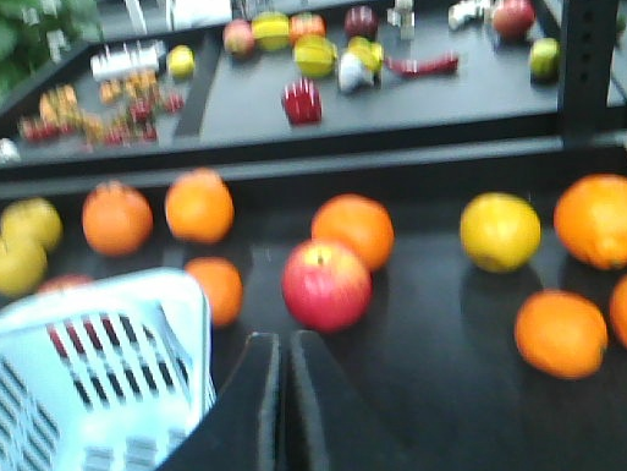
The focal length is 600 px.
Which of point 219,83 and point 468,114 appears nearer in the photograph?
point 468,114

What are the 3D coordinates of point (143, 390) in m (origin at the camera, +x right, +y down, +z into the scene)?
(-0.162, 0.149, 0.581)

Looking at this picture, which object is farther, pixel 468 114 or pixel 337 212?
pixel 468 114

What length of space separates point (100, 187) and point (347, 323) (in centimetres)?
45.9

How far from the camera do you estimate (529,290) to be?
669 mm

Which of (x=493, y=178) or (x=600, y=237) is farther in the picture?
(x=493, y=178)

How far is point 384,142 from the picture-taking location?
0.91 m

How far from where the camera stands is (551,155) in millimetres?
776

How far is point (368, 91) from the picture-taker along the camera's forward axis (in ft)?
3.89

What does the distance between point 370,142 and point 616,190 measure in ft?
1.17

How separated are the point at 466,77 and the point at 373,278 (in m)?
0.59

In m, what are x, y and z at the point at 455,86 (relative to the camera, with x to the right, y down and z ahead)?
(0.260, -0.273, 1.136)

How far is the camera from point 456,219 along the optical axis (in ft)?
2.62

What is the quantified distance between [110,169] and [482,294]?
0.65 meters

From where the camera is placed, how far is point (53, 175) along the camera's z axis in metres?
1.04

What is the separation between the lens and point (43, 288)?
0.82 m

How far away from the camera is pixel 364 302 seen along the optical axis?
64.6cm

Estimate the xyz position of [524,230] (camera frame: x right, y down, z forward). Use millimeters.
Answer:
(224, -5, 662)

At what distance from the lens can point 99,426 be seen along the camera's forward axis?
585 millimetres

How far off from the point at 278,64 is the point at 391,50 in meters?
0.26

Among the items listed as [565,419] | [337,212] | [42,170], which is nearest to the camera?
[565,419]

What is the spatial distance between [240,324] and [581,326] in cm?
35.2

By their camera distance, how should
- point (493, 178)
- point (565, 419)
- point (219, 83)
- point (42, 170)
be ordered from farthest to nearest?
point (219, 83), point (42, 170), point (493, 178), point (565, 419)
